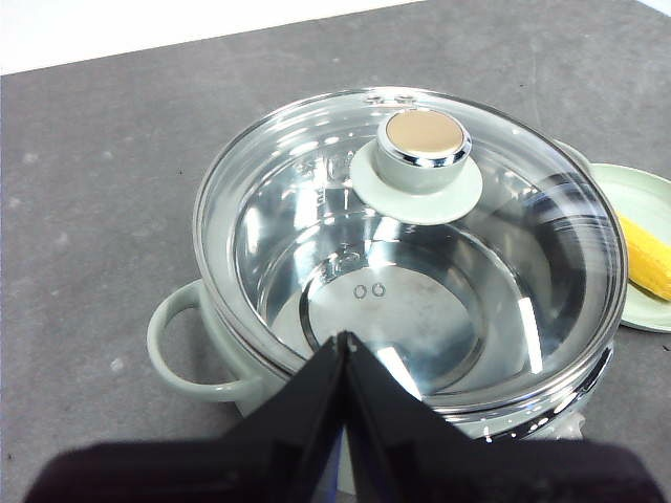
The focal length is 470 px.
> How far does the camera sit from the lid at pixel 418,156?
22.7 cm.
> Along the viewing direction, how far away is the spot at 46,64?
64.5 cm.
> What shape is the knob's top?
Round and flat
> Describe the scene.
A pale green pot with a clear lid sits on a dark gray surface, and its shiny metal interior shows through the lid. Behind it on the right is a light green plate holding a yellow item. Dark gripper fingers reach in from the bottom of the view.
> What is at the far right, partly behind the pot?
It is a light green plate with a long yellow item on it.
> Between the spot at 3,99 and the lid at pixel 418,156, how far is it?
61.2 cm.
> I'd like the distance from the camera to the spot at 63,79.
63.3 cm.
